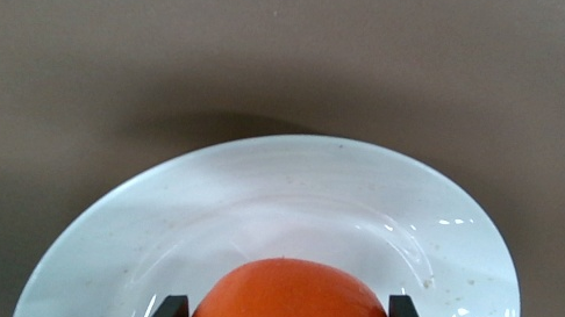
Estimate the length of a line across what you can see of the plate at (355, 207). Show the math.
Actual size ≈ 20.0 cm
Edge pixels: (41, 260), (509, 256)
Apparent size = √((509 − 41)² + (260 − 256)²) = 468 px
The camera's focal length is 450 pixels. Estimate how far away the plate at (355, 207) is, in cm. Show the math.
Distance = focal length × actual size / apparent size = 450 × 20.0 / 468 = 19.2 cm
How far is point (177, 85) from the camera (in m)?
0.185
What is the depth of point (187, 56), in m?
0.182
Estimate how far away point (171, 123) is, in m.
0.190
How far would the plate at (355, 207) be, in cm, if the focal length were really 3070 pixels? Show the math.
Distance = focal length × actual size / apparent size = 3070 × 20.0 / 468 = 131.2 cm
